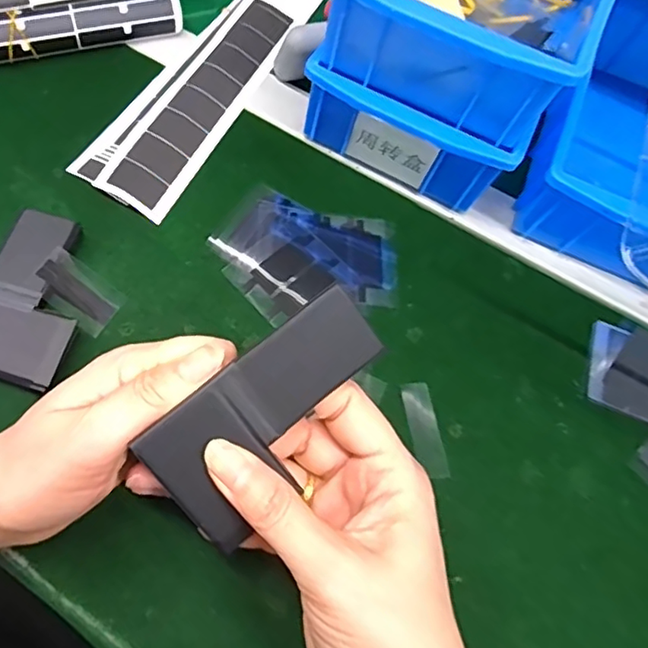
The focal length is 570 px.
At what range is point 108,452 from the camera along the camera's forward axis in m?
0.198

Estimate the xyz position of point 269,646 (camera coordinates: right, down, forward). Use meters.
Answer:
(-0.027, 0.142, 0.273)

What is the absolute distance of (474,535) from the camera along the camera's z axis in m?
0.313

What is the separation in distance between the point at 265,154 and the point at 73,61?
0.532 ft

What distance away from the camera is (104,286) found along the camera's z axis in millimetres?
318

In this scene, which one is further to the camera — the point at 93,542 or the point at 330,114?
the point at 330,114

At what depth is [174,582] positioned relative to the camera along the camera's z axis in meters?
0.275

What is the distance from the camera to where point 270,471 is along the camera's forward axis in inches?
8.23

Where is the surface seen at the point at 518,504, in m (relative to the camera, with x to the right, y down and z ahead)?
(0.096, 0.089, 0.322)

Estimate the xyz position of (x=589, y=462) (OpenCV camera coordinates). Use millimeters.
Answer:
(139, 71, 341)

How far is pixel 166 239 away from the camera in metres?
0.342

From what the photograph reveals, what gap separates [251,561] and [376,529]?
95 mm

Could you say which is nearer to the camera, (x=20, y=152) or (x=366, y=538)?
(x=366, y=538)

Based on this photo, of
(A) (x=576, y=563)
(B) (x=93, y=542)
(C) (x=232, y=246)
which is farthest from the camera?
(C) (x=232, y=246)

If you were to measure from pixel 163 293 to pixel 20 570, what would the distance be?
15.4 cm

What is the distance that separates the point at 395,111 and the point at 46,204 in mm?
222

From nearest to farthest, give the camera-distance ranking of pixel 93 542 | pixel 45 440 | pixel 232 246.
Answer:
pixel 45 440
pixel 93 542
pixel 232 246

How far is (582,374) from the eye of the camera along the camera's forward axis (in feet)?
1.182

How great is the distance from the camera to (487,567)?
308 millimetres

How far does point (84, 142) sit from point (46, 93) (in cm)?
5.6

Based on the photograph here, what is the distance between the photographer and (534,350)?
0.361m

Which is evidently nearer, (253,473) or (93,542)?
(253,473)

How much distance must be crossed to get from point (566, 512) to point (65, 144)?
1.189 feet
